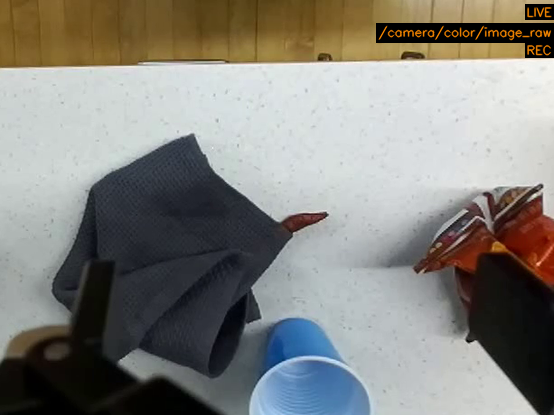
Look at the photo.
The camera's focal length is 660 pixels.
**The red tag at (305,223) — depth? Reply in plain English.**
About 58.2cm from the camera.

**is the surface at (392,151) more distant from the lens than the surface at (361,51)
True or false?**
False.

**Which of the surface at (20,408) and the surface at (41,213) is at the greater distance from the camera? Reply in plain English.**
The surface at (41,213) lies farther out.

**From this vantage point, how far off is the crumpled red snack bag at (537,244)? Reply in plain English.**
It's roughly 53.9cm from the lens.

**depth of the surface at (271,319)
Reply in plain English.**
It's roughly 61.2cm from the lens.

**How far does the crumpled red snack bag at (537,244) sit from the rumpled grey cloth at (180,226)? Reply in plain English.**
I get 27.8cm.

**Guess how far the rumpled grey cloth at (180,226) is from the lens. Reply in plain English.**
That's 56.6cm.

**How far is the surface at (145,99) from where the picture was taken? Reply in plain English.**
56.0cm.

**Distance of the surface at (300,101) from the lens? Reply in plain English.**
56.7cm or so.

